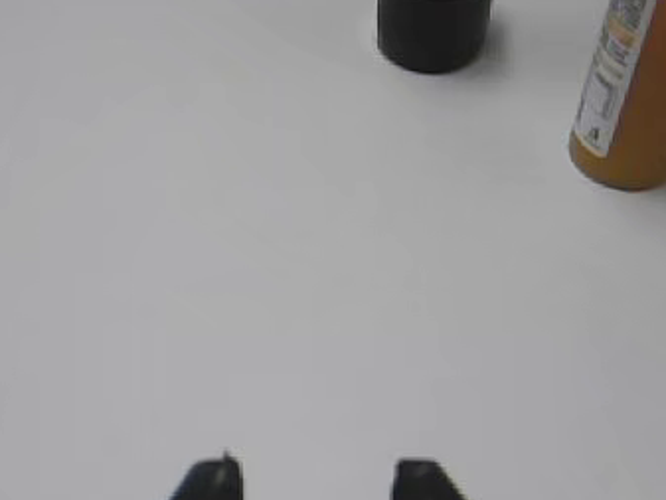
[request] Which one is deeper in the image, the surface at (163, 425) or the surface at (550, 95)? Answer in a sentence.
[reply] The surface at (550, 95) is more distant.
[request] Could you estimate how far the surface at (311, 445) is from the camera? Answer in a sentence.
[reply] I'd estimate 38.4 centimetres.
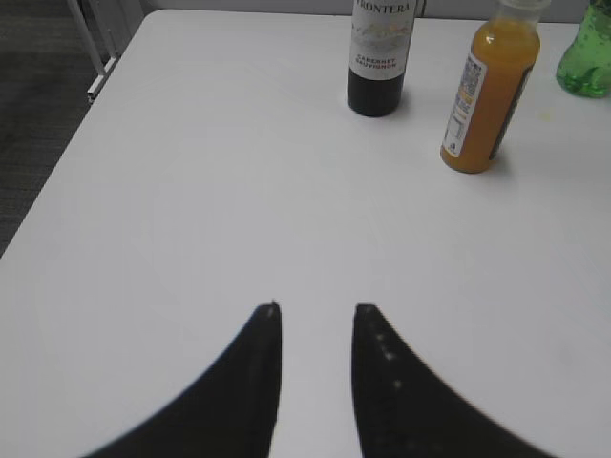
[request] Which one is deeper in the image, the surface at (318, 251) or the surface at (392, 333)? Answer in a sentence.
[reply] The surface at (318, 251) is more distant.
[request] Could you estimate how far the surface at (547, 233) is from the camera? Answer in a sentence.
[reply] I'd estimate 41.8 centimetres.
